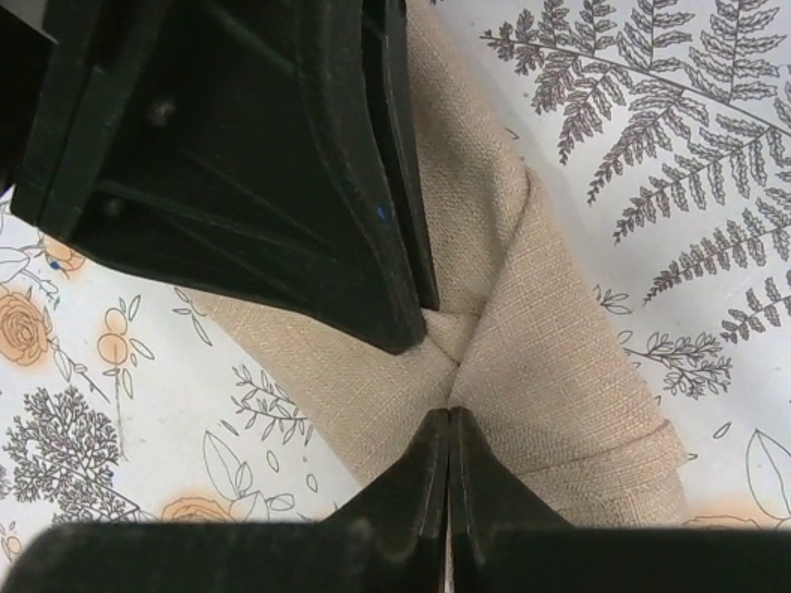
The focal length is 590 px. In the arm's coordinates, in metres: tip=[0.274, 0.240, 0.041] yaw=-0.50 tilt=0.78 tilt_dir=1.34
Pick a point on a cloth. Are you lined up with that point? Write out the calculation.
Cloth: at (517, 348)
Spot straight below the gripper: (474, 401)
Error right in the image ≈ 0.015 m
Error up in the image ≈ 0.020 m
Image right, in the arm's axes = (cos(yaw), sin(yaw)) = (cos(-0.50), sin(-0.50)) = (0.878, -0.479)
Image up, in the arm's axes = (-sin(yaw), cos(yaw)) = (0.479, 0.878)
Move = error right × image right + error up × image up = 0.015 × (0.878, -0.479) + 0.020 × (0.479, 0.878) = (0.023, 0.010) m
Goal = tip + move = (0.274, 0.240) + (0.023, 0.010) = (0.297, 0.250) m
Length of the move = √(0.023² + 0.010²) = 0.025 m
Lined up (within 0.02 m)? 0.025 ≥ 0.02, so no
